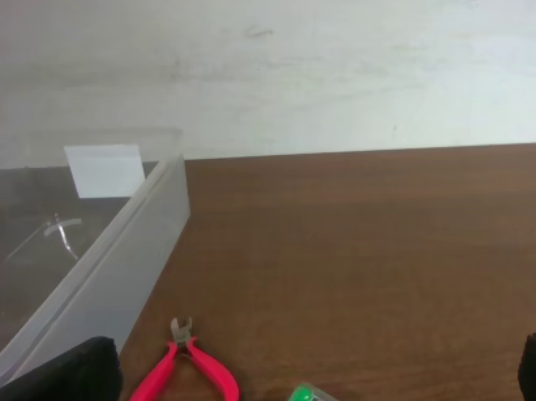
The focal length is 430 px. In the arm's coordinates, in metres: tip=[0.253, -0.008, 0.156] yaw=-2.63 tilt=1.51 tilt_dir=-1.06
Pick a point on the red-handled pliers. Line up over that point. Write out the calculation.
Red-handled pliers: pixel (215, 371)
Where the gripper would land: below the image
Offset right in the image ≈ -0.077 m
Offset up in the image ≈ 0.127 m
Image right, in the arm's axes = (cos(yaw), sin(yaw)) = (cos(-2.63), sin(-2.63)) = (-0.872, -0.490)
Image up, in the arm's axes = (-sin(yaw), cos(yaw)) = (0.490, -0.872)
Move = offset right · image right + offset up · image up = -0.077 · (-0.872, -0.490) + 0.127 · (0.490, -0.872) = (0.129, -0.073) m
Target = tip + move = (0.253, -0.008) + (0.129, -0.073) = (0.382, -0.081) m
Distance to move = √(0.129² + (-0.073)²) = 0.148 m
Lined up before moving (within 0.02 m)? 0.148 ≥ 0.02, so no
